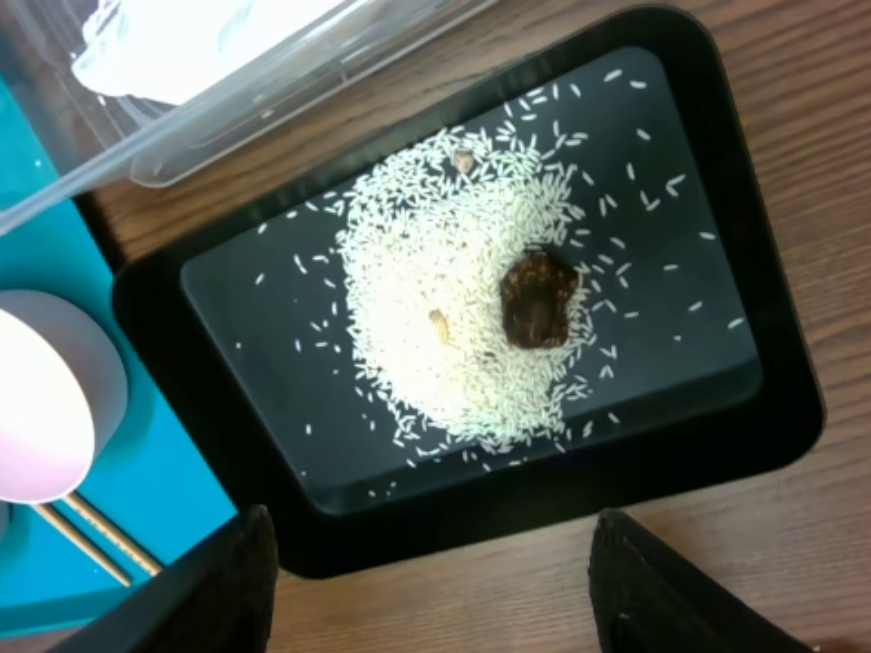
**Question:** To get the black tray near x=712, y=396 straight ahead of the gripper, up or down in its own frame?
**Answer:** down

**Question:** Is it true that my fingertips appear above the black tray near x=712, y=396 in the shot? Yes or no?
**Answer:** no

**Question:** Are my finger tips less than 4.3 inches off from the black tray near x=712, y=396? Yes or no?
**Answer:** no

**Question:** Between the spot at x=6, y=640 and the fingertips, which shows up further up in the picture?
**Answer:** the fingertips

